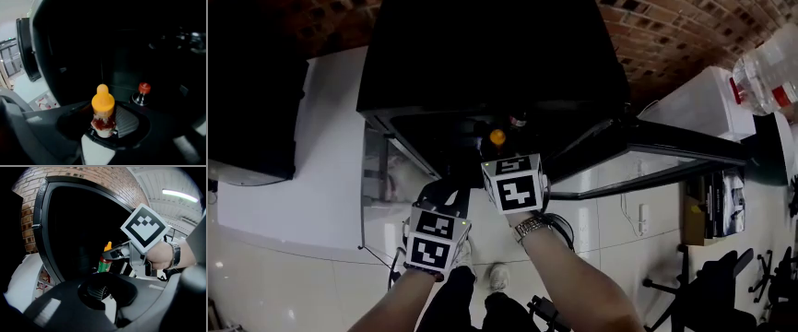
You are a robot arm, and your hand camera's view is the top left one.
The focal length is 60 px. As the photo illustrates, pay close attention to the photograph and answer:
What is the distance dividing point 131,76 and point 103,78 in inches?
7.46

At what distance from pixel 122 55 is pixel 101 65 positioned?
0.148 meters

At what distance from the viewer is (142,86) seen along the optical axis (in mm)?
145

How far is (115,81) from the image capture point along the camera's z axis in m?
0.412

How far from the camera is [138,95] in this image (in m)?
0.161

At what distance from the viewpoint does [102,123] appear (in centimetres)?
10.3

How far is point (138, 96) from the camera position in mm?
162

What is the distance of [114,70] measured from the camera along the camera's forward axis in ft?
1.223

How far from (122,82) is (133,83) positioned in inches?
2.78

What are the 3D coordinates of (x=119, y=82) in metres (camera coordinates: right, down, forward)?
(0.108, 0.001, 0.404)

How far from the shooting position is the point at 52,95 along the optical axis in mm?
171

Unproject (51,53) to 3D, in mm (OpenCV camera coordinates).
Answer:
(-141, -72, 130)

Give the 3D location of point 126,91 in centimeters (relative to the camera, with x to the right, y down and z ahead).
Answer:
(15.8, 6.5, 41.8)

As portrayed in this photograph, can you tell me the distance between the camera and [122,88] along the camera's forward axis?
42.0 cm

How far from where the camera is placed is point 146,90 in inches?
5.52

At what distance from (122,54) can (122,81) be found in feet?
0.555

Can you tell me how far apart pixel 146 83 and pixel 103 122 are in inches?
5.27
